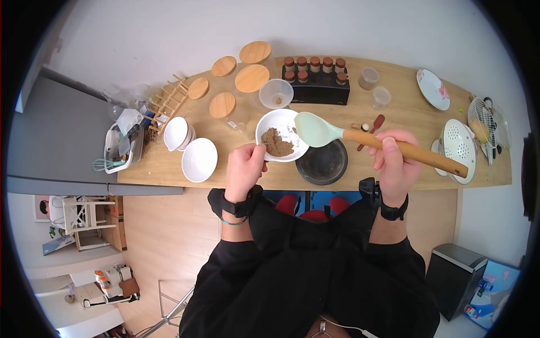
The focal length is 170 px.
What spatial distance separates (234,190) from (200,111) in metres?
0.47

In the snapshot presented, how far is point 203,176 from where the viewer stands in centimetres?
52.9

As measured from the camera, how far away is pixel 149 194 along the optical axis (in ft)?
5.28

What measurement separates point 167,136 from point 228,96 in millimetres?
267

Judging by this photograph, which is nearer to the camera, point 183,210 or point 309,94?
point 309,94

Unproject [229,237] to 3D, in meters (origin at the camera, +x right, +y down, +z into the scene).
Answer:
(-0.087, 0.124, 0.337)

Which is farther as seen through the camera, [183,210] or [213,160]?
[183,210]

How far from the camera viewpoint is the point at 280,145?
0.36 meters

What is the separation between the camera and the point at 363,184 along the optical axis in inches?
10.38

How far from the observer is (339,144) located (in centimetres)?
41.9

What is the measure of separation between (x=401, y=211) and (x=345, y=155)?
0.23 meters

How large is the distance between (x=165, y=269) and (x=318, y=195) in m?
2.07

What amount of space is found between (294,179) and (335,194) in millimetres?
626

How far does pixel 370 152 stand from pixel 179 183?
0.65 metres

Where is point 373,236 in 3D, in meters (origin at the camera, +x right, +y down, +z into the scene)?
(0.215, 0.125, 0.306)

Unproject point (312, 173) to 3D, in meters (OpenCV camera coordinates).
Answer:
(0.113, -0.010, 0.474)

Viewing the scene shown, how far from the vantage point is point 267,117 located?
1.135ft

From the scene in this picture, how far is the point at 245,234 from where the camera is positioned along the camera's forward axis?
0.35m

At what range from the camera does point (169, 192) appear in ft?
5.03

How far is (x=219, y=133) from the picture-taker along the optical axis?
58.3 centimetres
